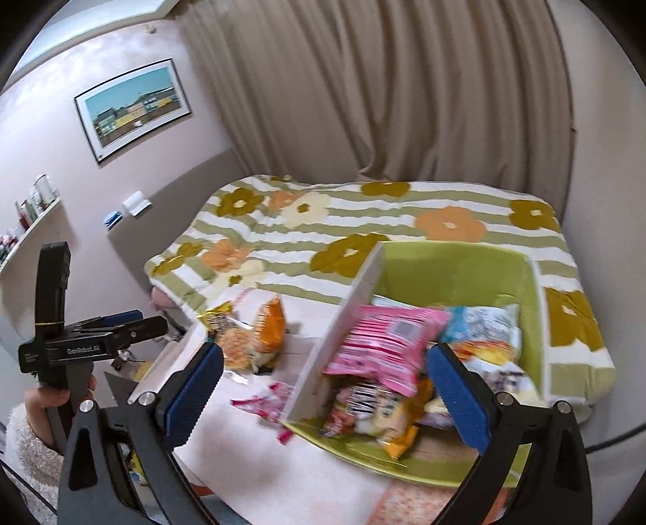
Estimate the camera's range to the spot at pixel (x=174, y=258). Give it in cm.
110.3 centimetres
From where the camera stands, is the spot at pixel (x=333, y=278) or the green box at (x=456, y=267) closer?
The green box at (x=456, y=267)
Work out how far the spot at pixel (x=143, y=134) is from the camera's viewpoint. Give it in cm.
104.1 centimetres
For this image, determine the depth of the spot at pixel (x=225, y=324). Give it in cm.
47.0 centimetres
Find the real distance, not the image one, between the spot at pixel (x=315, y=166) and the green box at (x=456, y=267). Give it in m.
1.462 metres
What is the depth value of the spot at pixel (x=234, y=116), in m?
1.462 metres
